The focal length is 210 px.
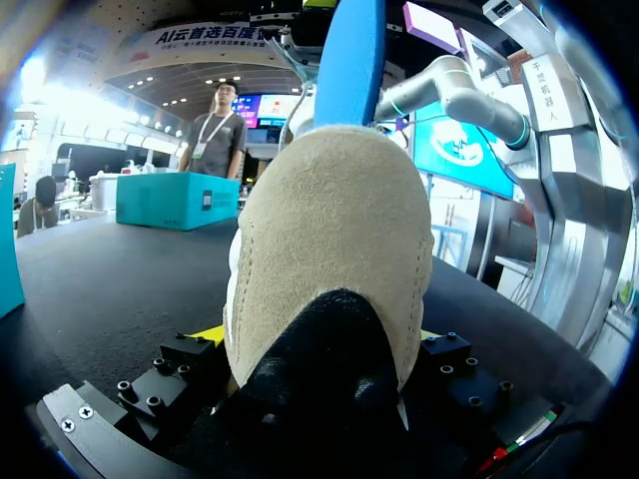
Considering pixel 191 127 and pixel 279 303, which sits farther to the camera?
pixel 191 127

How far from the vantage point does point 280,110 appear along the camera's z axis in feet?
21.400

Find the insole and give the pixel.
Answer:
[350, 60]

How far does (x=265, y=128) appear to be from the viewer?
22.077ft

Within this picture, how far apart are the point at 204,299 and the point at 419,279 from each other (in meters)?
0.185

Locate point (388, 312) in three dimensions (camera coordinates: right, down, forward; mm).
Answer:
(25, 24, 67)

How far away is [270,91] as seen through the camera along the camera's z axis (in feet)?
20.101

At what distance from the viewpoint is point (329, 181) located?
0.070m

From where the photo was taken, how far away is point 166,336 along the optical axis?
113mm

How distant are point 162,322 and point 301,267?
14.2cm

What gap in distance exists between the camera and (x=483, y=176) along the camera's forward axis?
127.1cm

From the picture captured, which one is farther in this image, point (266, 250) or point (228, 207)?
point (228, 207)

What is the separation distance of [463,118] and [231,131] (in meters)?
1.417

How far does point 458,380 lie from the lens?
0.177 ft

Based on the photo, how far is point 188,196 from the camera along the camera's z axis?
414 mm

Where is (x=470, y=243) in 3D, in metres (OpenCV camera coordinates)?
(1.510, -0.003, 1.691)

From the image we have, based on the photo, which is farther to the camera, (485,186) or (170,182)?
(485,186)

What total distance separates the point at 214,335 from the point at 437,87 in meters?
0.610
